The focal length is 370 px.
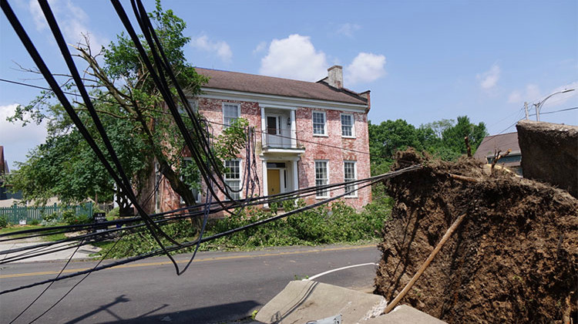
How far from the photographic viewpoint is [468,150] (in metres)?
4.89

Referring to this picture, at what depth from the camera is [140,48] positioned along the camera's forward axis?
98.0 inches

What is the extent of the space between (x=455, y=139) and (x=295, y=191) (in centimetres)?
6832

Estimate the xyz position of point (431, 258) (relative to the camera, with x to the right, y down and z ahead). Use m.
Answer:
(1.74, 1.18, 4.46)

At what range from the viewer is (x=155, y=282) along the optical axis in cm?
790

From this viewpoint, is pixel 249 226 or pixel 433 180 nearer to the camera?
pixel 249 226

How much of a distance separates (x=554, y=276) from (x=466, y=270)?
86 cm

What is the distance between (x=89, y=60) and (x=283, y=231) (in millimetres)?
9886

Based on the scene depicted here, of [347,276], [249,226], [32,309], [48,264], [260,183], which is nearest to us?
[249,226]

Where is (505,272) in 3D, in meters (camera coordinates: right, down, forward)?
(2.30, 1.17, 3.88)

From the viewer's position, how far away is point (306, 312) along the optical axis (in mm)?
4895

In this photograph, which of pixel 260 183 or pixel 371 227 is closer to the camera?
pixel 371 227

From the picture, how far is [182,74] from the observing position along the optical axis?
17.9 m

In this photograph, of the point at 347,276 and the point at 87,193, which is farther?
the point at 87,193

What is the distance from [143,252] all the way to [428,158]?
10.4m

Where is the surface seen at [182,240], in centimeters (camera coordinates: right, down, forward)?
(-419, 307, 1435)

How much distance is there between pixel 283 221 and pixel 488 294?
40.2 feet

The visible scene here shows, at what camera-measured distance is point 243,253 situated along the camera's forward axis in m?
12.3

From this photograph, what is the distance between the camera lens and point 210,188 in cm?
366

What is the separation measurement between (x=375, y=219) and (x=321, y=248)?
4721mm

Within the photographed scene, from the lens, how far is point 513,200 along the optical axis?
3.96 m

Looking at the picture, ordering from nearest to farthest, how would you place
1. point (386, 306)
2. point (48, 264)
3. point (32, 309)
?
point (386, 306) < point (32, 309) < point (48, 264)

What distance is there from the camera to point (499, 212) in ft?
13.3
